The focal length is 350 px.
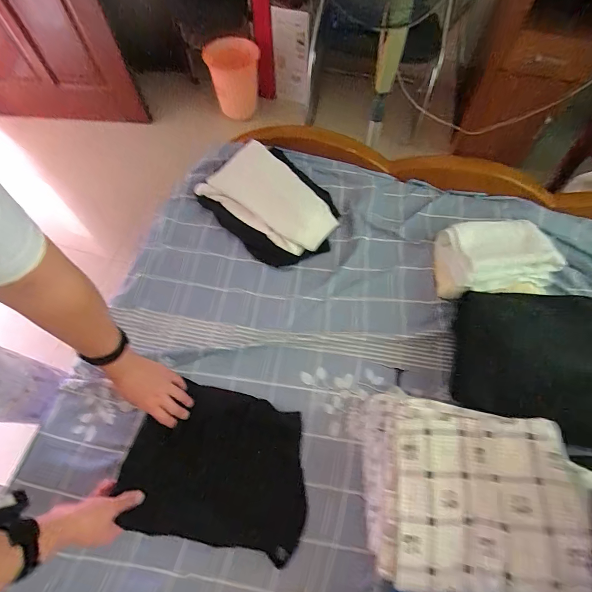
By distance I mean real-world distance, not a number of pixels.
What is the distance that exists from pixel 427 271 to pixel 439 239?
89mm

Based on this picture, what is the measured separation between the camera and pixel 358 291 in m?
0.827

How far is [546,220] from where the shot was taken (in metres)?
0.876

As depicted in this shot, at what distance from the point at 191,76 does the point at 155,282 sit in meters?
1.543

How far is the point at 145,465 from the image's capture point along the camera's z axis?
0.629m

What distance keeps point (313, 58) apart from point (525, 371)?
1601mm

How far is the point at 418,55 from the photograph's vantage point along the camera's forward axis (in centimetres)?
136.9

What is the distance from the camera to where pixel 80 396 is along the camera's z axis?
722 millimetres

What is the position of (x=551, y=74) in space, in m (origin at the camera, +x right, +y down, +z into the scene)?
(1.106, -0.959, 1.495)

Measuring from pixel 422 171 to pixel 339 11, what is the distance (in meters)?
0.716

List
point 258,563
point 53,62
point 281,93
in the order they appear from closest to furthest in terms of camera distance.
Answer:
point 258,563, point 53,62, point 281,93

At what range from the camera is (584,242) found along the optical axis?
863 millimetres

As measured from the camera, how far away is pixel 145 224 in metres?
0.919

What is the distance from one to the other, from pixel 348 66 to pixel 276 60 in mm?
450

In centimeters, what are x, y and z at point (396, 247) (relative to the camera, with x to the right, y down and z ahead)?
(25.4, -12.2, 87.4)

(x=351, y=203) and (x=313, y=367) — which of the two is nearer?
(x=313, y=367)

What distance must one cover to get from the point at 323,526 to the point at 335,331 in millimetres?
372

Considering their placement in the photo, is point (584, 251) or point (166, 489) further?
point (584, 251)

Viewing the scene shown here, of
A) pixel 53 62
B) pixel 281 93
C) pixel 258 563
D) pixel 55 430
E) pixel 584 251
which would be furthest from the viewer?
pixel 281 93

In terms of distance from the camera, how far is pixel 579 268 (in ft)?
2.742

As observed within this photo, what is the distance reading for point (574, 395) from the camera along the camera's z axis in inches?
25.52

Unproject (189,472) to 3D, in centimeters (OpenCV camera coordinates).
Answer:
(-19.7, 32.5, 63.6)

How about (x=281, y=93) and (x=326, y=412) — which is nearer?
(x=326, y=412)
